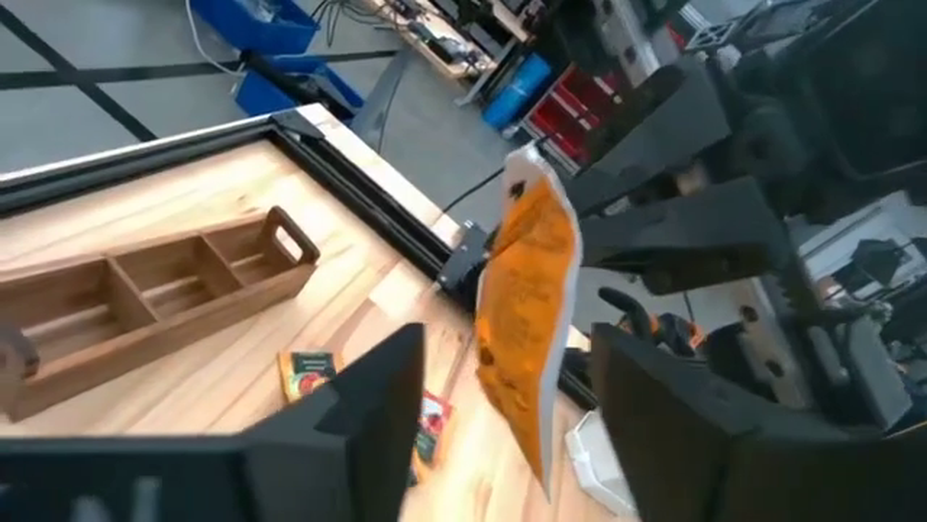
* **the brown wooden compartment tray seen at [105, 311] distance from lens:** 0.35 metres
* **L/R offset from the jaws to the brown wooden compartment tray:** Left: 0.29 metres
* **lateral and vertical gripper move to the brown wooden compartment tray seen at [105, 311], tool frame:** Left: 0.29 metres; down: 0.10 metres
